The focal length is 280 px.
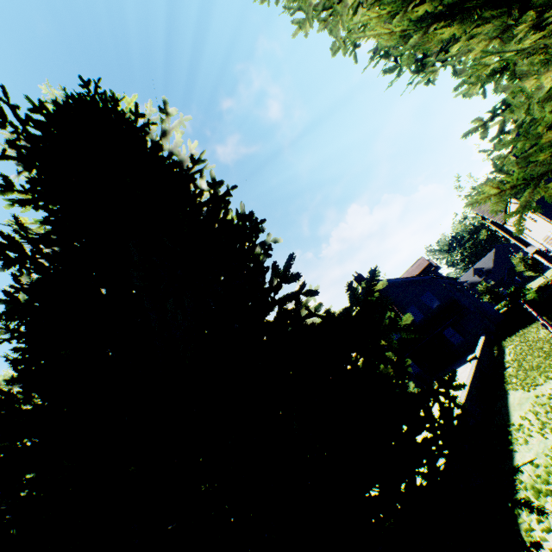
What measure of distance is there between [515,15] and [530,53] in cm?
50

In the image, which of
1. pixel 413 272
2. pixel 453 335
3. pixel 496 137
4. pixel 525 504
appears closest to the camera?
pixel 525 504

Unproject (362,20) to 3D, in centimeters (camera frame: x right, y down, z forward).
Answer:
(110, -325, 351)

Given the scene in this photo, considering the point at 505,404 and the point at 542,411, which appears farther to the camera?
the point at 505,404

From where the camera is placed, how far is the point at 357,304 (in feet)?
8.21

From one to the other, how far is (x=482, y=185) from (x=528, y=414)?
714 cm

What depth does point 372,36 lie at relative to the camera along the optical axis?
299 centimetres

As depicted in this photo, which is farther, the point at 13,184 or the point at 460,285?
the point at 460,285

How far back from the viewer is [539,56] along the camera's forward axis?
2494 millimetres

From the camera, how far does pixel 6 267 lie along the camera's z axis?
3910 millimetres

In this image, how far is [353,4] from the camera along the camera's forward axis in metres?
4.12

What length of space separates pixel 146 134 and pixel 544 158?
266 inches

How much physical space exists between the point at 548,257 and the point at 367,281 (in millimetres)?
38999

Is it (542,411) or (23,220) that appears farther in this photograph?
(542,411)

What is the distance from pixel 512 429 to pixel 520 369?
4.74m

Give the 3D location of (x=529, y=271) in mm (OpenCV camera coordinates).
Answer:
(43222, -810, 47125)

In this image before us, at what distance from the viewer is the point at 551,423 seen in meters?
5.91

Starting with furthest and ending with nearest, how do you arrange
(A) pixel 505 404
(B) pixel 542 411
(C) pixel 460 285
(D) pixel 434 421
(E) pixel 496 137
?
(C) pixel 460 285
(A) pixel 505 404
(B) pixel 542 411
(E) pixel 496 137
(D) pixel 434 421

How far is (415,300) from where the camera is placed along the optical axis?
2772cm

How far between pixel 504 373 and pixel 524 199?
11563 mm

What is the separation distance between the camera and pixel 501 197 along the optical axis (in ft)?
10.5

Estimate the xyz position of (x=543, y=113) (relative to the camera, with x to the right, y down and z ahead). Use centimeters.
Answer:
(312, -190, 322)

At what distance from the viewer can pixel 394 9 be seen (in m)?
3.44
